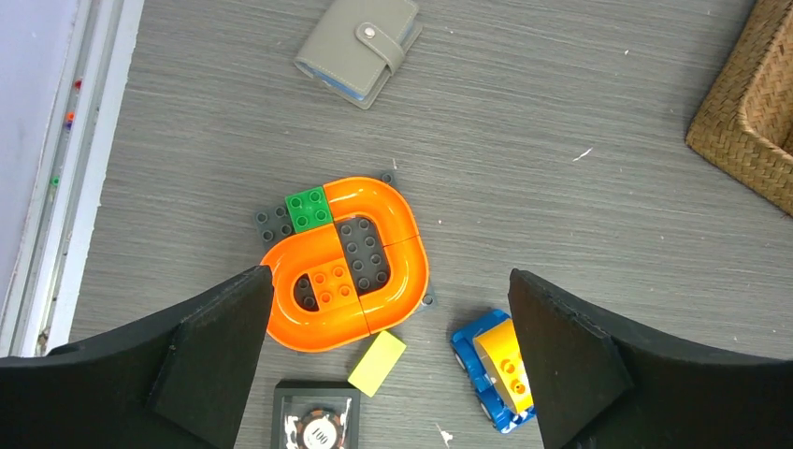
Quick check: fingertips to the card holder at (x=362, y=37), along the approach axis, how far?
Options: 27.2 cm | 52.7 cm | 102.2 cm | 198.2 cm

27.2 cm

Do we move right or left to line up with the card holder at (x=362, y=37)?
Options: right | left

left

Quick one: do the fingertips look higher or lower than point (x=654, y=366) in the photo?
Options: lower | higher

higher

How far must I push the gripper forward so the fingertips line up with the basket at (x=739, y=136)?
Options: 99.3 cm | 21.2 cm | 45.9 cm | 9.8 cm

21.2 cm

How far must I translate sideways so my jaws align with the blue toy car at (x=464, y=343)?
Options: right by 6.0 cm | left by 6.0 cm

right by 6.0 cm

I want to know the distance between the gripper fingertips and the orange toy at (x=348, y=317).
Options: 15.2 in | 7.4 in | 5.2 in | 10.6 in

7.4 in

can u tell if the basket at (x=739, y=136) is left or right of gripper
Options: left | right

right

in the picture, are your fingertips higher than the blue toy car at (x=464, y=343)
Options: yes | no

yes

